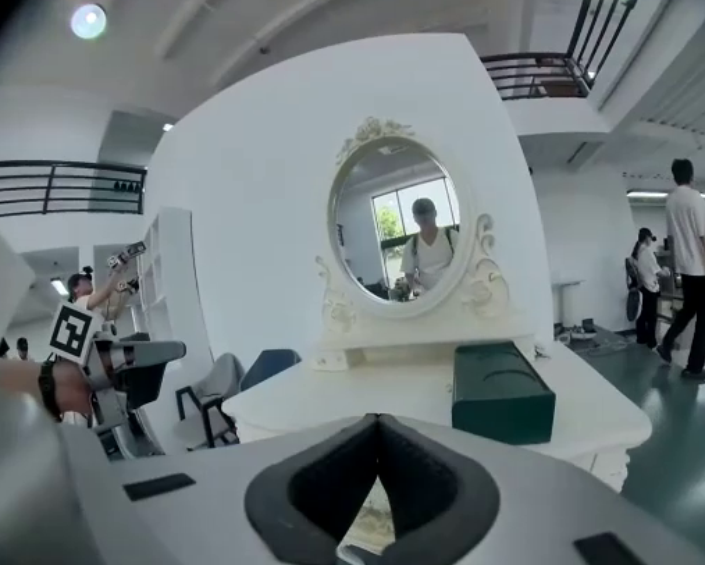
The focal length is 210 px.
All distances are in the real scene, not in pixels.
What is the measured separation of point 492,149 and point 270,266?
0.98 metres

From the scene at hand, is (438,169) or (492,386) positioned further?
(438,169)

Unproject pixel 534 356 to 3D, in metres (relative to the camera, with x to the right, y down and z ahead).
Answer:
(0.449, 0.175, 0.384)

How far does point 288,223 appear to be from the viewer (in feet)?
2.92

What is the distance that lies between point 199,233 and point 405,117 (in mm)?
1457

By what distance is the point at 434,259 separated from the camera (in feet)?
2.12

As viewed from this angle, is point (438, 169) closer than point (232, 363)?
Yes

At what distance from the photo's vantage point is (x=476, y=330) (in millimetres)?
536

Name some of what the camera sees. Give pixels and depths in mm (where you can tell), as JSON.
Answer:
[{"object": "table", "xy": [388, 393], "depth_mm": 446}, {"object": "stool", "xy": [371, 521]}]

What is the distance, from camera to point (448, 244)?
0.62 meters

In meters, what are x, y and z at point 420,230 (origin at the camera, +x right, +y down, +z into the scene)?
(0.222, -0.177, 0.670)

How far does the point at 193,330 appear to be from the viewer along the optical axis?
129.9 cm

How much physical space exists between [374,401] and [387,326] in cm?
30.5

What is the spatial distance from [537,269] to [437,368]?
1.358ft

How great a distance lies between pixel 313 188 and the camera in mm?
816

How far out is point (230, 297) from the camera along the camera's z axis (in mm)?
1165

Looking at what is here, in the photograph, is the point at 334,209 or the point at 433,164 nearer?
the point at 433,164

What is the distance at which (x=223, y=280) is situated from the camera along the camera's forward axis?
1195mm
